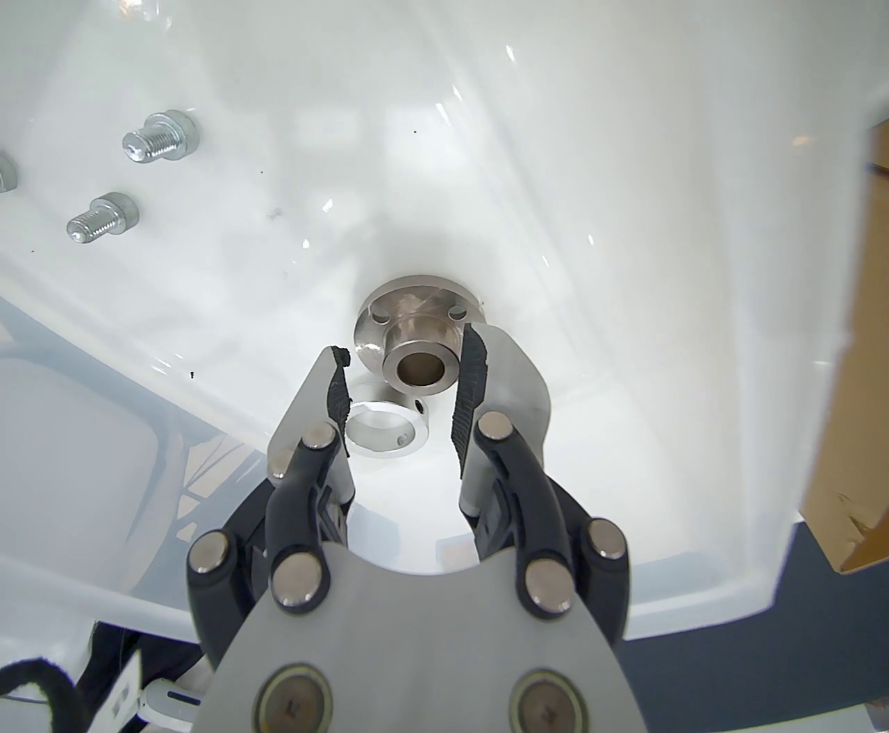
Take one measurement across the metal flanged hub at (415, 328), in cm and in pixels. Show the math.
Actual span: about 4.4 cm
Opposite edges: (389, 383), (440, 278)
Span in pixels = sqrt((440 - 389)^2 + (383 - 278)^2) = 117 px
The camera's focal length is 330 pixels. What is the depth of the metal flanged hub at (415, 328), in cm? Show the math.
Depth = focal length * actual span / span in pixels = 330 * 4.4 / 117 = 12.4 cm
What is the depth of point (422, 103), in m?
0.091
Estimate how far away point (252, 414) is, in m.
0.189
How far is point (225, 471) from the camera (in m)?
0.225
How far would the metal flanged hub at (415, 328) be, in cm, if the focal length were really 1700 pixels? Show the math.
Depth = focal length * actual span / span in pixels = 1700 * 4.4 / 117 = 63.9 cm
